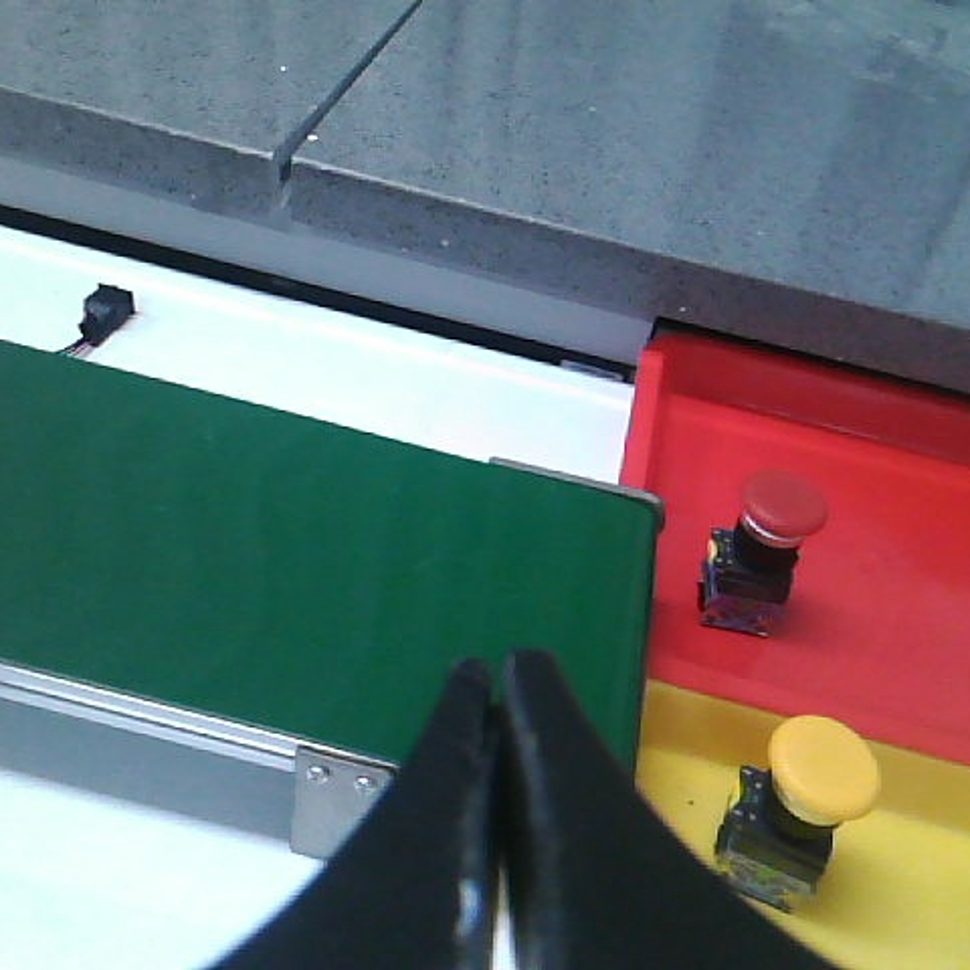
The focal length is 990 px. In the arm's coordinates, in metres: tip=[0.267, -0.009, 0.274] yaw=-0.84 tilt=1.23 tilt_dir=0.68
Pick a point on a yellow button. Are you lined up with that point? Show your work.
Yellow button: at (825, 768)
Where the gripper would land if lowered straight down: below the image
Gap right in the image ≈ 0.132 m
Gap up in the image ≈ 0.122 m
Image right, in the arm's axes = (cos(yaw), sin(yaw)) = (cos(-0.84), sin(-0.84)) = (0.667, -0.745)
Image up, in the arm's axes = (-sin(yaw), cos(yaw)) = (0.745, 0.667)
Move = gap right · image right + gap up · image up = 0.132 · (0.667, -0.745) + 0.122 · (0.745, 0.667) = (0.179, -0.017) m
New position = tip + move = (0.267, -0.009) + (0.179, -0.017) = (0.446, -0.026) m
Distance to move = √(0.179² + (-0.017)²) = 0.180 m
Lined up (within 0.02 m)? 0.180 ≥ 0.02, so no
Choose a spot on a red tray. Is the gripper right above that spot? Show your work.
Red tray: at (964, 621)
Where the gripper would land if lowered straight down: below the image
Gap right in the image ≈ 0.264 m
Gap up in the image ≈ 0.262 m
Image right, in the arm's axes = (cos(yaw), sin(yaw)) = (cos(-0.84), sin(-0.84)) = (0.667, -0.745)
Image up, in the arm's axes = (-sin(yaw), cos(yaw)) = (0.745, 0.667)
Move = gap right · image right + gap up · image up = 0.264 · (0.667, -0.745) + 0.262 · (0.745, 0.667) = (0.371, -0.022) m
New position = tip + move = (0.267, -0.009) + (0.371, -0.022) = (0.638, -0.031) m
Distance to move = √(0.371² + (-0.022)²) = 0.372 m
Lined up (within 0.02 m)? 0.372 ≥ 0.02, so no
